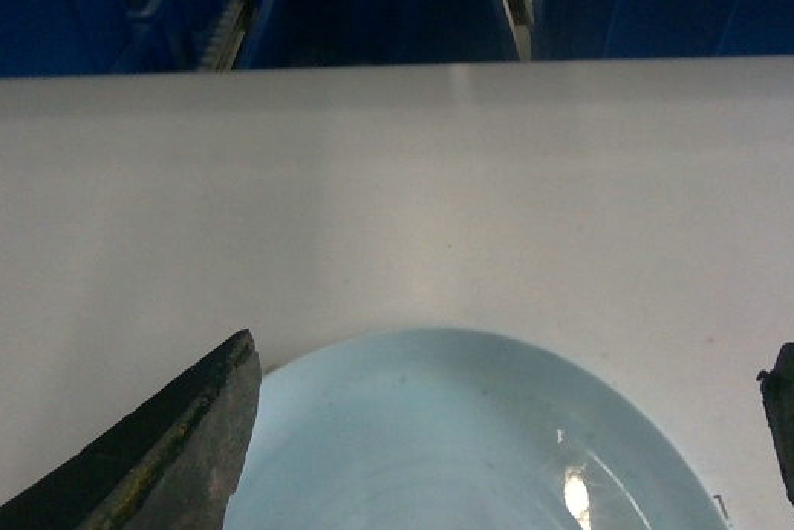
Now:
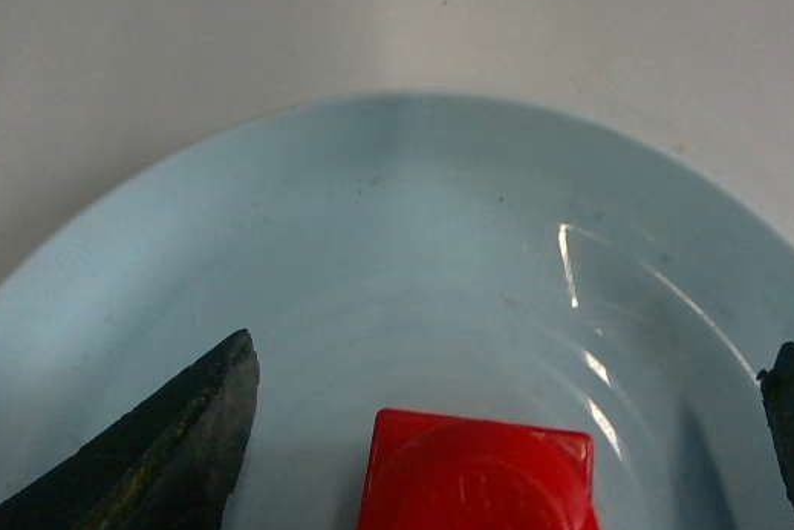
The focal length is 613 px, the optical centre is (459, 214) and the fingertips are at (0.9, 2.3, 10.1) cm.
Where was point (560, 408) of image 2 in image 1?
out of view
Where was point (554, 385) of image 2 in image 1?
[518, 523]
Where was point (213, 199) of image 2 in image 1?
[299, 393]
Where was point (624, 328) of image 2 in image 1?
[565, 486]
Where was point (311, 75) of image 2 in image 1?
[358, 297]
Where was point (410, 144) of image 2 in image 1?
[428, 356]
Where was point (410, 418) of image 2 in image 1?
out of view
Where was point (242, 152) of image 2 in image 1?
[318, 362]
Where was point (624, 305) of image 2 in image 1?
[564, 469]
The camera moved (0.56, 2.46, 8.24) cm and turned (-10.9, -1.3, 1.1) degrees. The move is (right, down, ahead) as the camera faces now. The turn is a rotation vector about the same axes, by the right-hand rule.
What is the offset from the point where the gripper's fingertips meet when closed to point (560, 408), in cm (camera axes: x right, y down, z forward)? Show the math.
In image 1: out of view, so can't triangulate
Depth by eye ≈ 12.1 cm
Right of the camera = (x − centre x) × depth / focal length = (560 − 459) × 12.1 / 613 = 2.0 cm
Down from the camera = (y − centre y) × depth / focal length = (408 − 214) × 12.1 / 613 = 3.8 cm
Offset = (right, down, depth) − fingertips = (2.0, 3.8, 12.1) − (0.9, 2.3, 10.1) = (1.1, 1.5, 2.0) cm
Between the fingers? no
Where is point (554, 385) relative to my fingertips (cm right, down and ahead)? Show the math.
In image 1: (518, 523)
Lens distortion: small
Corrected for the turn = (518, 523) rotated by (10.9, 1.3, -1.1) degrees = (532, 387)
Disparity in x = 532 − 554 = -22 px
Pixels from centre = 532 − 459 = 73 px
Depth = (focal length × move right − pixels from centre × move ahead) / disparity = (613 × 0.56 − 73 × 8.24) / (-22) = (343.28 − 601.52) / (-22) = -258.24 / (-22) = 11.7 cm
Right of the camera = (x − centre x) × depth / focal length = (554 − 459) × 11.7 / 613 = 1.8 cm
Down from the camera = (y − centre y) × depth / focal length = (385 − 214) × 11.7 / 613 = 3.3 cm
Offset = (right, down, depth) − fingertips = (1.8, 3.3, 11.7) − (0.9, 2.3, 10.1) = (0.9, 1.0, 1.6) cm
Between the fingers? maybe
